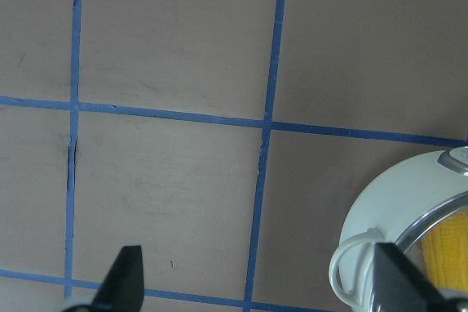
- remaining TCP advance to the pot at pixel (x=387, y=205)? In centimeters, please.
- 20.5 cm
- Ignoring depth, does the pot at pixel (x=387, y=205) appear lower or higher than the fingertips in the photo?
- higher
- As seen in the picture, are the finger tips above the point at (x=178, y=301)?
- yes
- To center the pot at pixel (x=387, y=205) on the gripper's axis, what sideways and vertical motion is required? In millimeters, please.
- 146 mm right / 51 mm down
